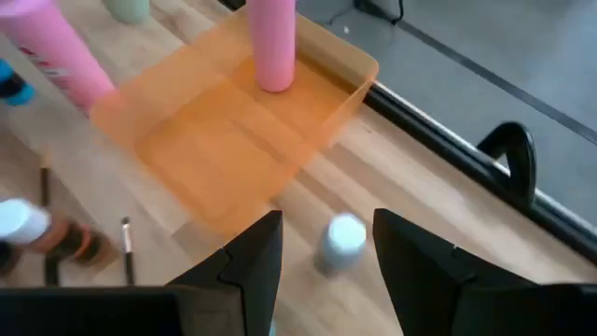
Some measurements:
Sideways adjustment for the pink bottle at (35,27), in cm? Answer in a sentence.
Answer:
Measured sideways from the fingers, the position of the pink bottle at (35,27) is 24.4 centimeters left.
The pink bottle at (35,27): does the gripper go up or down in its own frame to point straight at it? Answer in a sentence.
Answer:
In the gripper frame, the vertical direction toward the pink bottle at (35,27) is up.
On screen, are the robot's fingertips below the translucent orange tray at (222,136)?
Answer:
Yes.
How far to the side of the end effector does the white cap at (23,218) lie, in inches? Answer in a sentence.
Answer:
I need to move sideways to line up with the white cap at (23,218), and the move is 8.1 inches left.
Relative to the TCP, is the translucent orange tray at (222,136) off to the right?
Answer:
No
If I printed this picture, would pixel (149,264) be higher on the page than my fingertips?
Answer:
No.
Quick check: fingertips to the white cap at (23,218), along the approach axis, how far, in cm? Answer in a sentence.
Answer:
The remaining forward travel before the fingers are even with the white cap at (23,218) is 8.5 centimeters.
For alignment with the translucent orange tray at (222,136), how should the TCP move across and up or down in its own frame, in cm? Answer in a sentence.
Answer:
The alignment correction needed for the translucent orange tray at (222,136) in gripper coordinates is 10.8 centimeters left and 3.6 centimeters down.
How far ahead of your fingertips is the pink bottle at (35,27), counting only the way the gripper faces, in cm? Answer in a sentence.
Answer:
The axial distance from the jaws to the pink bottle at (35,27) is 18.9 centimeters.
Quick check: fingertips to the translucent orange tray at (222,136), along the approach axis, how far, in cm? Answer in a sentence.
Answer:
Ignoring sideways offset, the translucent orange tray at (222,136) is ahead of the fingertips along the tool axis by 25.3 centimeters.
